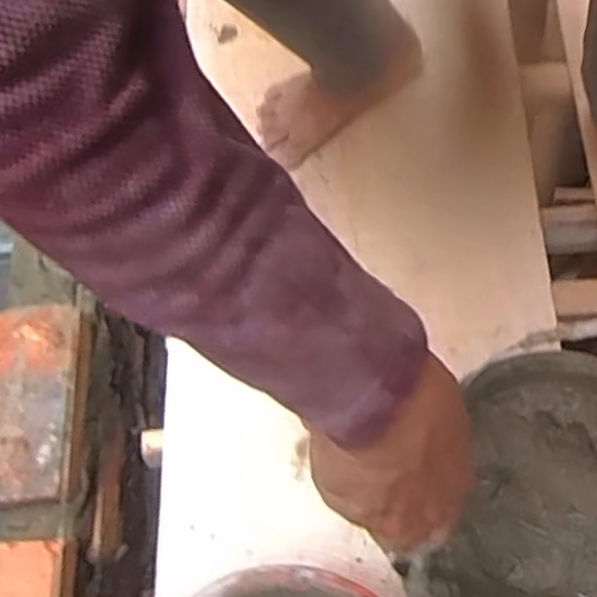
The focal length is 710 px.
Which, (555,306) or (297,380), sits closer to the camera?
(297,380)

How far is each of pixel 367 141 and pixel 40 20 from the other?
0.647 m

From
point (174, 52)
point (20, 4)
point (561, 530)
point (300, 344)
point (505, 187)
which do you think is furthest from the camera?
point (505, 187)

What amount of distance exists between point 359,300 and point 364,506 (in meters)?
0.113

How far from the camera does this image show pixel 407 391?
0.309m

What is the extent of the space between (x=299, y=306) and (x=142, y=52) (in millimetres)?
108

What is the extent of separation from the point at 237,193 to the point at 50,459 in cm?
53.1

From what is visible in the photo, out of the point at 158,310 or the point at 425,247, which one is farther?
the point at 425,247

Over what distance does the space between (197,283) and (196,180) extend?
37mm

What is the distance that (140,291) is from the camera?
0.857 feet

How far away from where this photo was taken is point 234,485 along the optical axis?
72.7 centimetres

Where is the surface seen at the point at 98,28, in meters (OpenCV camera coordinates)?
(-0.059, -0.081, 0.216)

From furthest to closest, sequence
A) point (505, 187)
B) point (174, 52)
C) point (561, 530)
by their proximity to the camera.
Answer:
point (505, 187) > point (561, 530) > point (174, 52)

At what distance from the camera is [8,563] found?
2.255ft

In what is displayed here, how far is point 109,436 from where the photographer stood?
0.811m

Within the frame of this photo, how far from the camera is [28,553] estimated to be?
2.261 feet

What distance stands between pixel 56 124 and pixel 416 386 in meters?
0.180

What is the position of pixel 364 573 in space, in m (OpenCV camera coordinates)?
(0.064, 0.253, 0.684)

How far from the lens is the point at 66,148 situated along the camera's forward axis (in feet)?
0.732

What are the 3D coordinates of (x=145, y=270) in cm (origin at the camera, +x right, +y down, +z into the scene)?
(-5.2, -1.0, 25.5)

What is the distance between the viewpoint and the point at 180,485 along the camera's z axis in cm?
73.6

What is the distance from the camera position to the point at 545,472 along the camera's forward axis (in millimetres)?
585

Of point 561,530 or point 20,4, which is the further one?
point 561,530
